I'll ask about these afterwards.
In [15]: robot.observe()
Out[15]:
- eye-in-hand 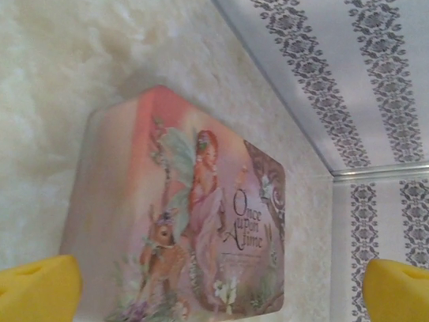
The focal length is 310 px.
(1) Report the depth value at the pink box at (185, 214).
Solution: about 24.6 centimetres
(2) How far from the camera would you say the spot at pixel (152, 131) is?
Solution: about 22.8 centimetres
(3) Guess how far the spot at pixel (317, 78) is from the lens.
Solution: about 64.4 centimetres
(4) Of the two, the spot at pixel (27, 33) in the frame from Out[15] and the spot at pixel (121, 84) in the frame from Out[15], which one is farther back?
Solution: the spot at pixel (121, 84) in the frame from Out[15]
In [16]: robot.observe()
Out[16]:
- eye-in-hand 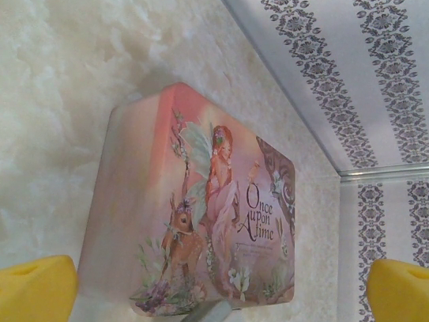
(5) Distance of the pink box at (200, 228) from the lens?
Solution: about 25.3 centimetres
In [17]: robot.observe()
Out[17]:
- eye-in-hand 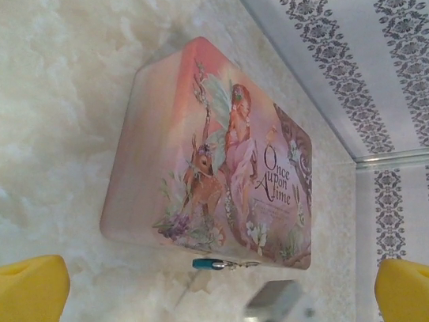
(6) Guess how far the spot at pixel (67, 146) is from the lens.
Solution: about 25.2 centimetres
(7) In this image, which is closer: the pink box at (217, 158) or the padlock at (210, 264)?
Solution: the pink box
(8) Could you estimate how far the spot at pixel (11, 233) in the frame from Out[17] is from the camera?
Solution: about 21.4 centimetres
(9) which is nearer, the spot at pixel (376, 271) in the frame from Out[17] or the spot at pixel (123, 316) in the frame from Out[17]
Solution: the spot at pixel (123, 316) in the frame from Out[17]
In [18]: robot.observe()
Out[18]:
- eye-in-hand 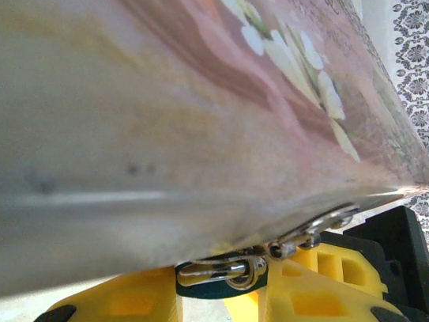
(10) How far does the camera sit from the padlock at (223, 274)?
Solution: about 7.4 centimetres
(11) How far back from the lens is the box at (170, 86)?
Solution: about 5.1 centimetres
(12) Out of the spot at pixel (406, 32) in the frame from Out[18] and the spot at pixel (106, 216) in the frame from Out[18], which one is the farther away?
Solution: the spot at pixel (406, 32) in the frame from Out[18]
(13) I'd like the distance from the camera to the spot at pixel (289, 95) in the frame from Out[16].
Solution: about 72.0 centimetres
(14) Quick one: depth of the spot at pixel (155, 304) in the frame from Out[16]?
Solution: about 20.6 centimetres
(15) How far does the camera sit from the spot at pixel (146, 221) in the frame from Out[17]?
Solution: about 22.3 centimetres
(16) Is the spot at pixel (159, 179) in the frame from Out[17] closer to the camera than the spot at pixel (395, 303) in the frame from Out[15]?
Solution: no
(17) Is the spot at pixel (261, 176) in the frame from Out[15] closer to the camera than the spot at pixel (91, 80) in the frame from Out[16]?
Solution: no
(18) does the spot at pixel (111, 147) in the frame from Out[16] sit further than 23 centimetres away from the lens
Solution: yes
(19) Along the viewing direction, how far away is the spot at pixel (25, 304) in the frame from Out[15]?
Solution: about 7.0 centimetres
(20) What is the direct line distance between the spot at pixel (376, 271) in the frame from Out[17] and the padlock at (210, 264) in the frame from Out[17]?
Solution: about 69.1 centimetres
